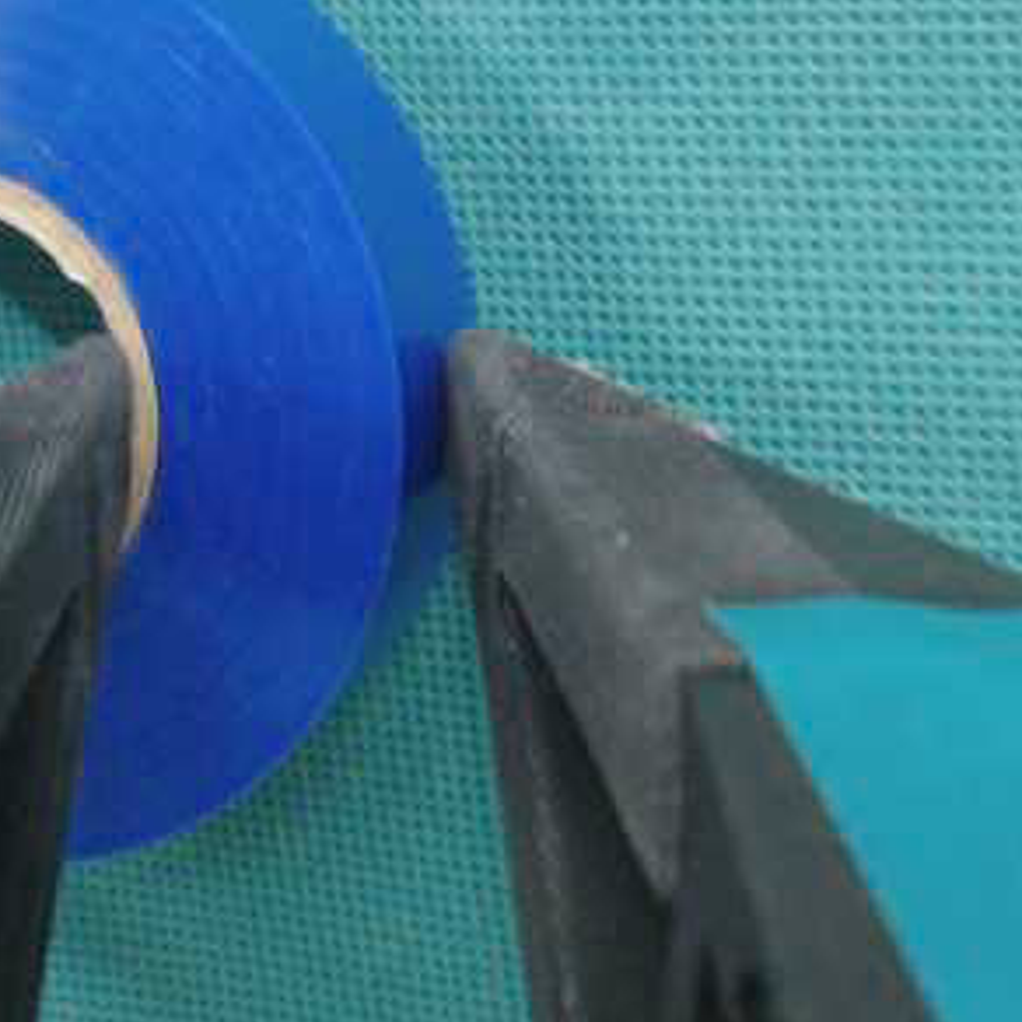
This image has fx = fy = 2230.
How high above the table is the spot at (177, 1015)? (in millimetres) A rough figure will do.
0 millimeters.

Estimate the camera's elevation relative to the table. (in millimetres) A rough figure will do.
160 millimeters.

